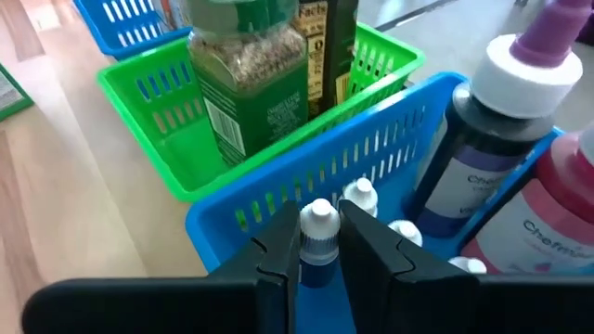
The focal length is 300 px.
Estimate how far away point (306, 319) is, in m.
0.136
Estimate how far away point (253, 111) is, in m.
0.134
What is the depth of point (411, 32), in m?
1.968
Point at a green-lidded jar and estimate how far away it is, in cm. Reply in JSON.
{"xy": [248, 55], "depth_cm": 11.7}
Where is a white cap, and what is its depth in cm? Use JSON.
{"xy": [522, 89], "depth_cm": 9.1}
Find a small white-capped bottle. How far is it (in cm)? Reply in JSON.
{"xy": [320, 218], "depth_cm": 9.3}
